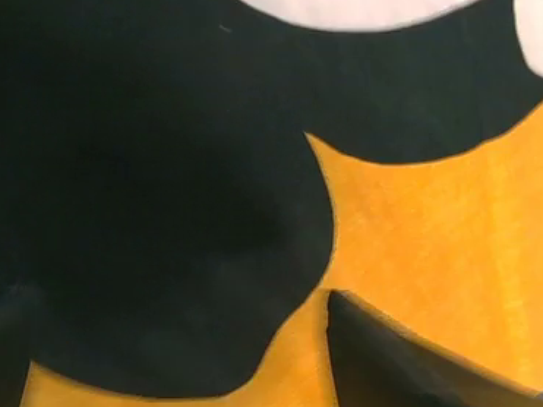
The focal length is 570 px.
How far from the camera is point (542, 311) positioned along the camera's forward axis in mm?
277

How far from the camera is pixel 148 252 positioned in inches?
6.33

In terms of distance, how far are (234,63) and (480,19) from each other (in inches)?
3.74

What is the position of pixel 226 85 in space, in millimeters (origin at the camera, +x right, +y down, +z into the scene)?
(-13, -32, 157)

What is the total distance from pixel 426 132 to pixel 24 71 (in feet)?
0.446

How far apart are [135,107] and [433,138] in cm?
11.2

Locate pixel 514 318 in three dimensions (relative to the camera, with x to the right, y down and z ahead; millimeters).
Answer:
(108, 52, 267)

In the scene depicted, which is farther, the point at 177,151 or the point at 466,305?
the point at 466,305

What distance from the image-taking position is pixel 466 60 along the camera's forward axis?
20.7cm

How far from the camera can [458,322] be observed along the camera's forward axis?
0.807ft

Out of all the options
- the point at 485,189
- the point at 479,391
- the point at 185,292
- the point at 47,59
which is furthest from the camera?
the point at 485,189

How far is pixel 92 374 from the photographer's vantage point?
0.164 metres

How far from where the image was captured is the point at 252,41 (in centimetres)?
15.9

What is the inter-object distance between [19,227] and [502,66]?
0.175 meters

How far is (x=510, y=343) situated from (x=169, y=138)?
196 millimetres

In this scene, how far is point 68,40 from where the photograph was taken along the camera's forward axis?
5.18 inches

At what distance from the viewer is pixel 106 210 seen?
0.491ft

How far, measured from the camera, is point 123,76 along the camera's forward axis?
0.141 m

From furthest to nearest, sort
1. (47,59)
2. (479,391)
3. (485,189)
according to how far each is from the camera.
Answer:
(485,189)
(47,59)
(479,391)

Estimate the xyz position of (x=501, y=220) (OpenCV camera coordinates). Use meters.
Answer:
(0.092, 0.007, 0.243)

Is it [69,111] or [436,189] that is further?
[436,189]

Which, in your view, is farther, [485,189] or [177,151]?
[485,189]

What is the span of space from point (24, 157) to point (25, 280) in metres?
0.033
